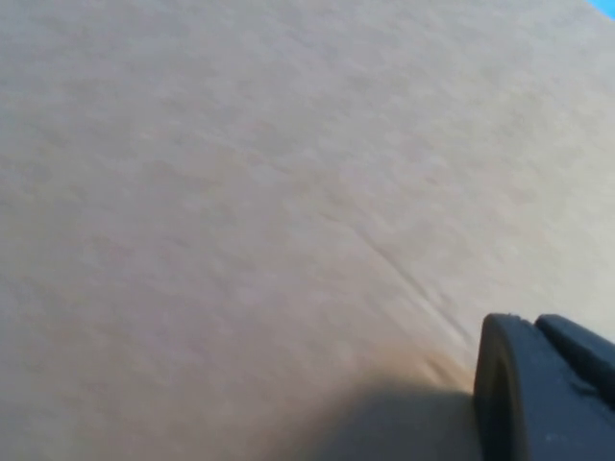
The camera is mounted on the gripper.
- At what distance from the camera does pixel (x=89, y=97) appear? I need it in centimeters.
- 13.8 cm.
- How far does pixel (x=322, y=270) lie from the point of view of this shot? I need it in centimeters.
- 12.9 cm.
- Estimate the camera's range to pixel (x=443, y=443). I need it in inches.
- 4.7 in.
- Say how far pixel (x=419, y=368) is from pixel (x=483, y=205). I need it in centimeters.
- 5.0 cm.
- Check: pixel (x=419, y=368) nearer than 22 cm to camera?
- Yes.
